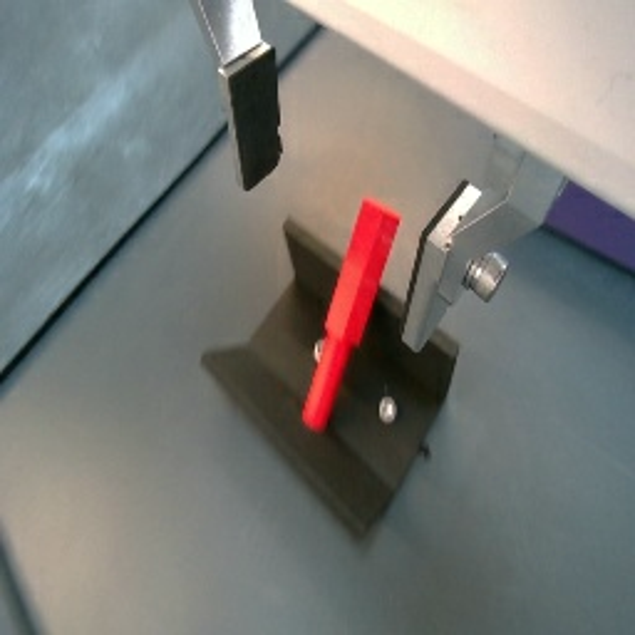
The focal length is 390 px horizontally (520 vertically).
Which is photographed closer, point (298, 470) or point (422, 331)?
point (422, 331)

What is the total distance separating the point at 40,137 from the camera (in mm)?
305

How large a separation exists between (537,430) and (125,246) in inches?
12.75

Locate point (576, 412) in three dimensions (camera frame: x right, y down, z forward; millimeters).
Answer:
(151, 41, 218)

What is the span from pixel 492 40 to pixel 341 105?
31.7cm

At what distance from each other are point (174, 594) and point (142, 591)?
0.020 metres

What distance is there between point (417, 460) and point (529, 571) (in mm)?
66

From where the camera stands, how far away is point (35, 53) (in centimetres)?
30.5

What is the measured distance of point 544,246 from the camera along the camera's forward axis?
263 millimetres

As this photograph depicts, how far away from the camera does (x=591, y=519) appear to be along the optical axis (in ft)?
0.645

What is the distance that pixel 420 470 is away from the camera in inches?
8.69

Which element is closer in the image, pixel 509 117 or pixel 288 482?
pixel 509 117

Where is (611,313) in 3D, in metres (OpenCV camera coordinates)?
(0.186, -0.002, 0.237)

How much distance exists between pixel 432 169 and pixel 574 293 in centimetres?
12.2

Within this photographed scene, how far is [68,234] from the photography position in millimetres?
311

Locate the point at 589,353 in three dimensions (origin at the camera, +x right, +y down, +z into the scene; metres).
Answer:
(0.167, 0.016, 0.230)

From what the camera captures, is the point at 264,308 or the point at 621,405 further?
the point at 264,308

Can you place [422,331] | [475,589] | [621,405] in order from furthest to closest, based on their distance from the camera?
[621,405] > [475,589] > [422,331]

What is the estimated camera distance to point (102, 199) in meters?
0.321

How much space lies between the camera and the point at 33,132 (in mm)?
303

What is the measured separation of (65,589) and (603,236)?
0.367 meters

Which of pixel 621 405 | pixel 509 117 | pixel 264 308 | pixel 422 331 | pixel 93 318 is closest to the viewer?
pixel 509 117

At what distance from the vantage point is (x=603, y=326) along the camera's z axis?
0.235 meters
